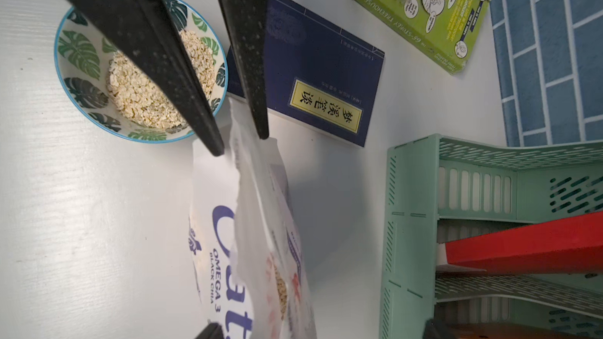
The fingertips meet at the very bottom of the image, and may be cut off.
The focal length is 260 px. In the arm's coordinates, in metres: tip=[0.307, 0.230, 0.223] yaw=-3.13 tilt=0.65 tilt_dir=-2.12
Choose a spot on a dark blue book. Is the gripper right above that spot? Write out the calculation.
Dark blue book: pixel (322, 66)
Spot straight below the gripper: (248, 245)
Error right in the image ≈ 0.085 m
Error up in the image ≈ 0.209 m
Image right, in the arm's axes = (cos(yaw), sin(yaw)) = (cos(-3.13), sin(-3.13)) = (-1.000, -0.012)
Image up, in the arm's axes = (-sin(yaw), cos(yaw)) = (0.012, -1.000)
Move = error right × image right + error up × image up = 0.085 × (-1.000, -0.012) + 0.209 × (0.012, -1.000) = (-0.082, -0.210) m
Target = tip + move = (0.307, 0.230) + (-0.082, -0.210) = (0.225, 0.020) m
Length of the move = √((-0.082)² + (-0.210)²) = 0.225 m
Lined up (within 0.02 m)? 0.225 ≥ 0.02, so no
